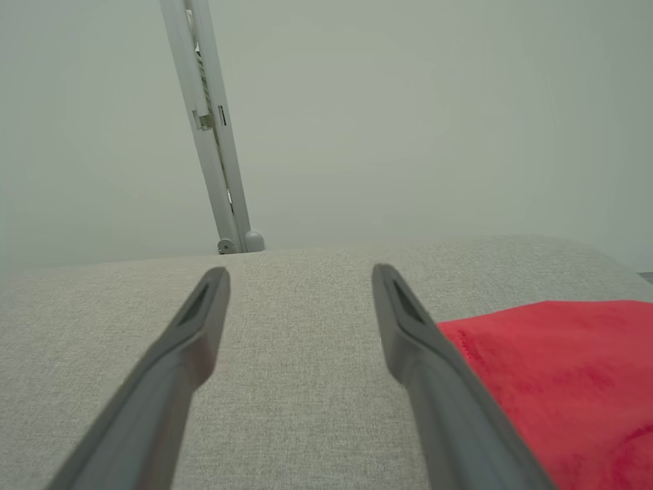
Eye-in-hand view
Q1. What distance is the post @ (x=206, y=116) from the camera at? Reply in plain English.
A1. Estimated at 64.3 centimetres.

Q2. Please report the distance between the lens and the red garment @ (x=609, y=396). Reply in plain English.
A2. Around 16.3 centimetres.

Q3. Can you tell how far the spot at pixel (x=555, y=455) is from the camera? Reply in plain English.
A3. Looks like 14.8 centimetres.

Q4. Is the distance from the camera to the spot at pixel (x=572, y=317) smaller than the distance from the camera to the spot at pixel (x=111, y=81)? Yes or no?
A4. Yes

Q5. Between the spot at pixel (x=478, y=207) and the spot at pixel (x=488, y=81), which is at greater depth? Reply in plain English.
A5. Probably the spot at pixel (x=478, y=207).

Q6. Please determine how far apart the spot at pixel (x=228, y=361) and the red garment @ (x=609, y=396) are. Reply in plain English.
A6. About 22.7 centimetres, straight-line.

Q7. Let me know the depth of the spot at pixel (x=46, y=400). Reply in plain English.
A7. The camera is 24.6 centimetres from the spot at pixel (x=46, y=400).

Q8. Compute the norm of the vector from the spot at pixel (x=572, y=317) to the post @ (x=206, y=116). Reply in plain English.
A8. It comes to 62.2 centimetres.

